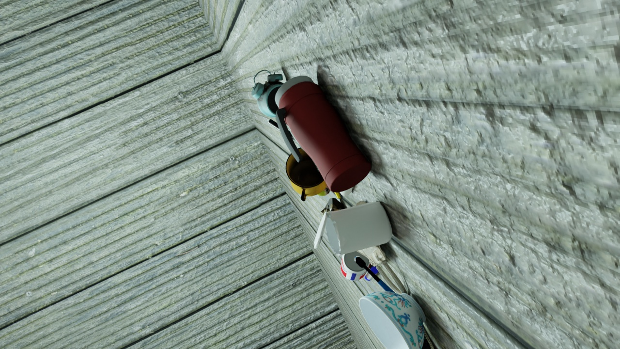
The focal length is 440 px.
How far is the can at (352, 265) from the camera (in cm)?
112.3
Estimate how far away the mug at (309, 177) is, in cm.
106.0
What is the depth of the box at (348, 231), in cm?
75.5
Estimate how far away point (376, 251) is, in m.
0.881
